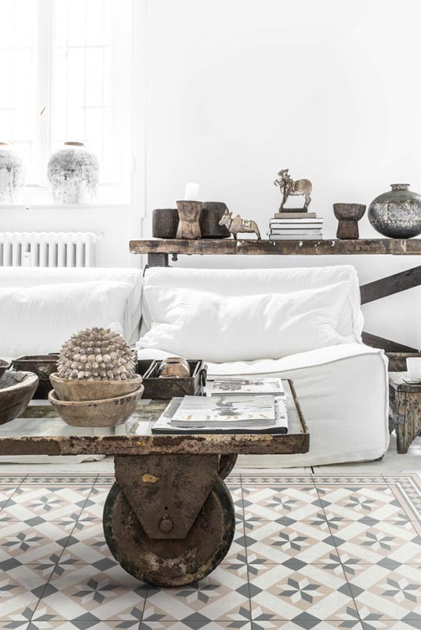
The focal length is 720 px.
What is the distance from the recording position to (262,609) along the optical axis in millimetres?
1606

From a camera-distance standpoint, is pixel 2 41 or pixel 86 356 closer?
pixel 86 356

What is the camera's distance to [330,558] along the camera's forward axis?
1873 mm

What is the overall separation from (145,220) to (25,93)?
3.66ft

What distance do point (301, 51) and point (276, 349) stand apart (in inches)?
85.0

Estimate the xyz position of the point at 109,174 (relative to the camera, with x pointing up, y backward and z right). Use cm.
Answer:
(86, -441, -62)

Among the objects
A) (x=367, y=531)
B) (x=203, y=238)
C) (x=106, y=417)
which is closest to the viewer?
(x=106, y=417)

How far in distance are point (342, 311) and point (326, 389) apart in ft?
1.92

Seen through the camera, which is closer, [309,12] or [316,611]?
[316,611]

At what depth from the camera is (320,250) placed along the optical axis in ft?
12.3

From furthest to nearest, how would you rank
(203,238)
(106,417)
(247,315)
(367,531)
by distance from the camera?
(203,238), (247,315), (367,531), (106,417)

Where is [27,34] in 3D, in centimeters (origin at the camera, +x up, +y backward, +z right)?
(173, -445, -113)

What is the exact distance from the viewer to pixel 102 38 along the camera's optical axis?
4.40m

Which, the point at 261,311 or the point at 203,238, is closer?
the point at 261,311

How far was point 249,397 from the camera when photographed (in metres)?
1.77

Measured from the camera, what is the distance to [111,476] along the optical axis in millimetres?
2535

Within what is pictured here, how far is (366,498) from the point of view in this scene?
2298 millimetres

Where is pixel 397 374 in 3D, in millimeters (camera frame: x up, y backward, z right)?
(-257, -3122, 813)

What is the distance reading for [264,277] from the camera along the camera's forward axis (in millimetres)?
3202

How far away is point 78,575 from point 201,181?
2911mm

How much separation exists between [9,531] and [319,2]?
3.50 meters

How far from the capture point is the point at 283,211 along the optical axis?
3925 mm

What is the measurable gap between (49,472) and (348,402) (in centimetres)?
110
